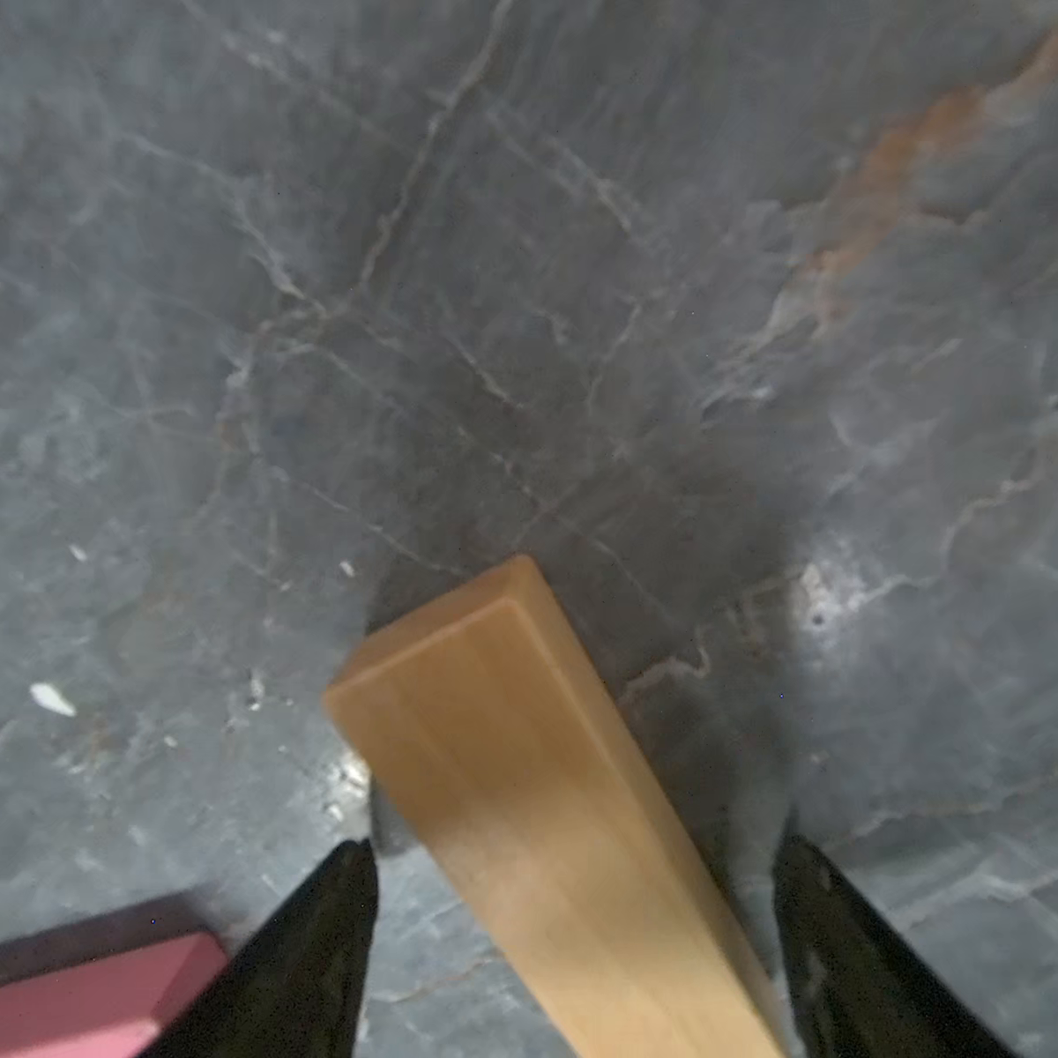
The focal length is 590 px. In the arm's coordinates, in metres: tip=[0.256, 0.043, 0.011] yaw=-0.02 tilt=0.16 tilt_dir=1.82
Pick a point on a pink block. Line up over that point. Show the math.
Pink block: pixel (89, 1011)
Going straight down, the gripper lands at: (596, 868)
Error right in the picture ~ -0.086 m
Error up in the picture ~ -0.026 m
Picture right, in the arm's axes = (cos(yaw), sin(yaw)) = (cos(-0.02), sin(-0.02)) = (1.000, -0.020)
Picture up, in the arm's axes = (-sin(yaw), cos(yaw)) = (0.020, 1.000)
Move = error right * picture right + error up * picture up = -0.086 * (1.000, -0.020) + (-0.026) * (0.020, 1.000) = (-0.087, -0.024) m
New position = tip + move = (0.256, 0.043) + (-0.087, -0.024) = (0.169, 0.019) m
Distance to move = sqrt((-0.087)**2 + (-0.024)**2) = 0.090 m
Already lined up (within 0.02 m)? 0.090 >= 0.02, so no
